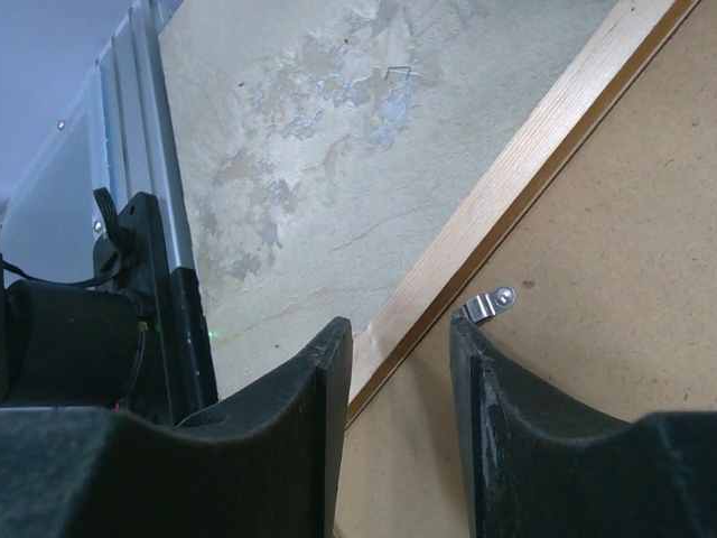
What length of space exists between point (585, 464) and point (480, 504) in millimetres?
53

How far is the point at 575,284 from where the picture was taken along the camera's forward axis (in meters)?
0.131

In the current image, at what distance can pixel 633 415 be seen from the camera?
11.5 centimetres

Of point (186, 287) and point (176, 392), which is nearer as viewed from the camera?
point (176, 392)

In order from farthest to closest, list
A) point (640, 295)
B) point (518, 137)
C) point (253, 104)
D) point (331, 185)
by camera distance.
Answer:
point (253, 104), point (331, 185), point (518, 137), point (640, 295)

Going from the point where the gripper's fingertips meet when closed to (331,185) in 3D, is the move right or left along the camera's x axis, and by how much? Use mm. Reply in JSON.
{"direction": "left", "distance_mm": 25}

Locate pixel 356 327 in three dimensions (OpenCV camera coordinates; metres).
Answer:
(0.000, 0.023, 0.195)

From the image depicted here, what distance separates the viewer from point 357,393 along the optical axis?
0.545 feet

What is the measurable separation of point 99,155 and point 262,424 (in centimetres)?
39.8

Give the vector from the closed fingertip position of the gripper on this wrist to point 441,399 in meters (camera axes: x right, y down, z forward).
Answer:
(0.014, 0.024, 0.004)

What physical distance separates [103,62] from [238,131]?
238 millimetres

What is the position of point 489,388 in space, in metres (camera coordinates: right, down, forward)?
(0.024, 0.022, 0.087)

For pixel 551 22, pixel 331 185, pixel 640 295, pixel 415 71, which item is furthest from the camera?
pixel 331 185

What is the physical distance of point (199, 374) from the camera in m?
0.257

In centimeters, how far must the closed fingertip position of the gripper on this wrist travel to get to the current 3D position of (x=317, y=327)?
6.9

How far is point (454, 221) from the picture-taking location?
154 millimetres

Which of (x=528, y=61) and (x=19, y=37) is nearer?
(x=528, y=61)

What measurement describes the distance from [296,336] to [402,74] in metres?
0.122

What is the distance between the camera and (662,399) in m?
0.111

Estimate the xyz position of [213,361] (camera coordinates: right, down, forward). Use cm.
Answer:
(-7.4, 4.7, 25.7)

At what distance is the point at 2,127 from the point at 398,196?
1.474 feet

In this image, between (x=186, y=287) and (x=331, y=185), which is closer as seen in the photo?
(x=331, y=185)

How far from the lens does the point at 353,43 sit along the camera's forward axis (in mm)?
234

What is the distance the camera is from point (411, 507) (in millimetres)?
152

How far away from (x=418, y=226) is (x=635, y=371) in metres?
0.093

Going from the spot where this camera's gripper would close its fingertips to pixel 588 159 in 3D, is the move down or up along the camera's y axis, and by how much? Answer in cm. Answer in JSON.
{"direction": "up", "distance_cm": 4.9}

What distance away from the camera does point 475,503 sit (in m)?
0.094
